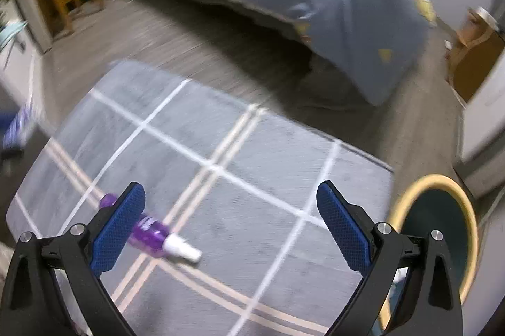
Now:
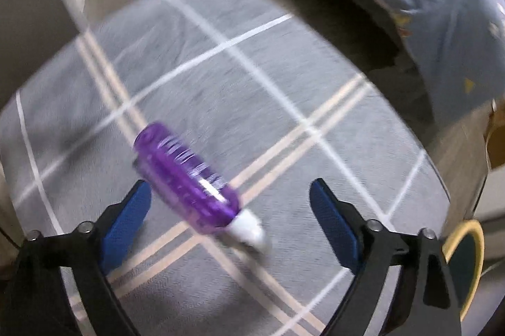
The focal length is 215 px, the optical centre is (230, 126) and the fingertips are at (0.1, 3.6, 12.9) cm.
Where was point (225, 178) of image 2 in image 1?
[157, 219]
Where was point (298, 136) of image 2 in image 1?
[204, 175]
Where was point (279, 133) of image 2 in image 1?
[189, 177]
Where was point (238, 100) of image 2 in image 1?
[157, 163]
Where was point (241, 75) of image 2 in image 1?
[156, 144]
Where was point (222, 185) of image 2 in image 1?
[151, 222]
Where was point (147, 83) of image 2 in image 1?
[100, 168]
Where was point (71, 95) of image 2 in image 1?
[54, 188]
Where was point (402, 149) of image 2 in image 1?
[308, 151]
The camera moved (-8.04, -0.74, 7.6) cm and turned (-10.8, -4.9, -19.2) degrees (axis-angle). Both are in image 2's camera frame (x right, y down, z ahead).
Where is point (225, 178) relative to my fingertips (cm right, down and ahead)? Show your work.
In image 1: (157, 219)
Lens distortion: too large to triangulate
Depth ≈ 16.8 cm
Right of the camera = (x − centre x) × depth ÷ focal length = (225 − 230) × 16.8 ÷ 215 = -0.4 cm
Down from the camera = (y − centre y) × depth ÷ focal length = (178 − 126) × 16.8 ÷ 215 = 4.1 cm
Offset = (right, down, depth) − fingertips = (-0.4, 4.1, 16.8) − (0.1, 3.6, 12.9) = (-0.5, 0.5, 3.9) cm
Between the fingers? no
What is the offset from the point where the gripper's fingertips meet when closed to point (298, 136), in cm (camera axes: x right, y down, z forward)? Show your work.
In image 1: (204, 175)
Lens distortion: small
Corrected for the turn = (204, 175) rotated by (10.8, 4.9, 19.2) degrees = (215, 126)
Shift in x = 215 − 298 = -83 px
Pixels from centre = 215 − 230 = -15 px
Depth = (focal length × move right − pixels from centre × move ahead) ÷ shift = (215 × (-8.04) − (-15) × 7.6) ÷ (-83) = (-1728.6 − (-114)) ÷ (-83) = -1614.6 ÷ (-83) = 19.5 cm
Right of the camera ≈ 6.5 cm
Down from the camera ≈ 1.0 cm
Offset = (right, down, depth) − fingertips = (6.5, 1.0, 19.5) − (0.1, 3.6, 12.9) = (6.4, -2.6, 6.6) cm
Between the fingers? no
